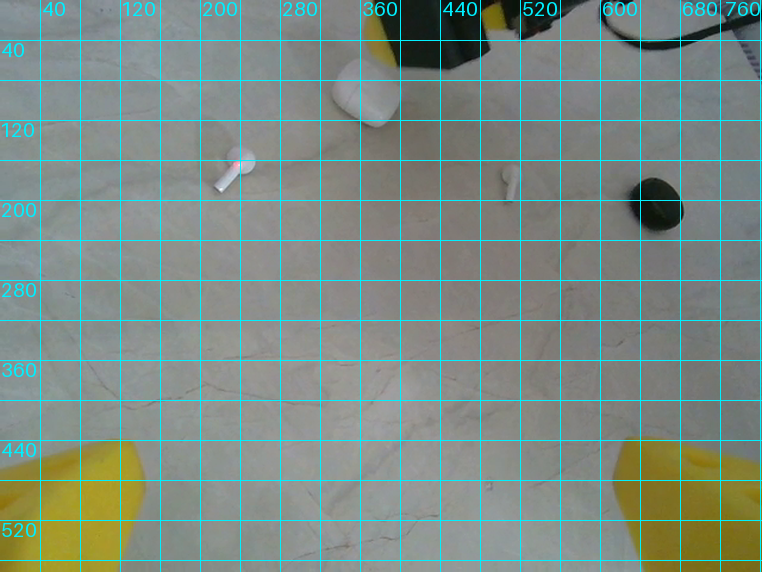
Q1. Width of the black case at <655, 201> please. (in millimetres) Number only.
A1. 49

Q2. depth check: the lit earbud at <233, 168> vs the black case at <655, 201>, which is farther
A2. black case

